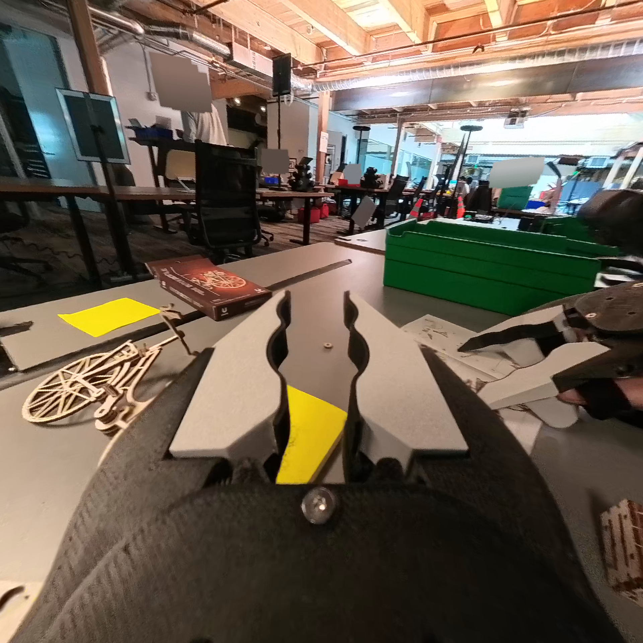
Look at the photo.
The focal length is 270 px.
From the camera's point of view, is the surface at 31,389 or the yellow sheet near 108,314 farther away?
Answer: the yellow sheet near 108,314
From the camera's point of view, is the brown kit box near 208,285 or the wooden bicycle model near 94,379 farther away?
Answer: the brown kit box
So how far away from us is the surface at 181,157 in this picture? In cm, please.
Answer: ~213.5 cm
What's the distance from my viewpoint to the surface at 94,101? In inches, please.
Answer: ~54.6 in
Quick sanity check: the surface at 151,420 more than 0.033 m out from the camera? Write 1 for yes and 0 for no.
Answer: 1
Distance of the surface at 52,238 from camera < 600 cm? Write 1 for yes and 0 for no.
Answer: 1
